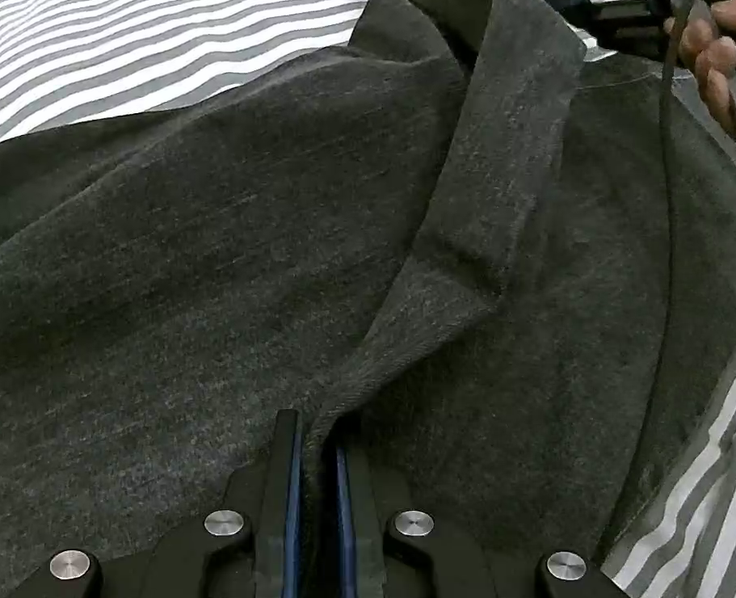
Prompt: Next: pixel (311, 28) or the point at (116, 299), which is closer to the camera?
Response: The point at (116, 299).

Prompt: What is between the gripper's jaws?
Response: A folded edge of dark grey cloth

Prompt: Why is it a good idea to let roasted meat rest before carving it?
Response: Resting helps the meat keep more of its juices when it is cut.

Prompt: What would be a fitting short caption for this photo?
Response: Robot gripper working with dark fabric

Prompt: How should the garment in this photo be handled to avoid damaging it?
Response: Grip it gently by an edge and lift slowly so it doesn't stretch or snag.

